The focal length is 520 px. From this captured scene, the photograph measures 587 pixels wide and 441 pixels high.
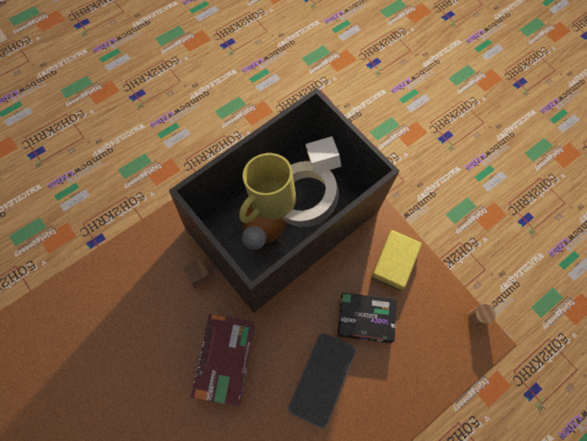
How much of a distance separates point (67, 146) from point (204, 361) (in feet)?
3.92

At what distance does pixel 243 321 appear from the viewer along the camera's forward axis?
32.33 inches

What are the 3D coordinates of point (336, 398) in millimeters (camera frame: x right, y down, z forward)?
(70, 290, 839)

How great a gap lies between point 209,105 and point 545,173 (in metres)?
1.18

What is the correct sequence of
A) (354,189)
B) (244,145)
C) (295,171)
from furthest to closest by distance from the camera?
(354,189)
(295,171)
(244,145)

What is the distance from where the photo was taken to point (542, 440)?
1.45 m

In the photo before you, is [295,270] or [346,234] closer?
[295,270]

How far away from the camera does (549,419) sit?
1.47m

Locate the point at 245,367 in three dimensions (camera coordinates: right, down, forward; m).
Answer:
(-0.075, 0.229, 0.802)

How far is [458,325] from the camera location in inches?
35.41

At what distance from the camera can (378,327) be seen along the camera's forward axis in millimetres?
864

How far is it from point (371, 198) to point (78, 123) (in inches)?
50.61

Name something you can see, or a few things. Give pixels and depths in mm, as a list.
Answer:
- phone (322, 381): 847 mm
- cylinder (481, 316): 868 mm
- box (367, 317): 869 mm

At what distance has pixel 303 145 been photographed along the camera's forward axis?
1.00 m

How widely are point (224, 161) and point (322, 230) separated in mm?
193

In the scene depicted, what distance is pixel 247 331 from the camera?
81.6cm

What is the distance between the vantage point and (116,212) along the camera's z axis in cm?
163.5

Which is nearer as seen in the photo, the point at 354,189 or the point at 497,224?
the point at 354,189
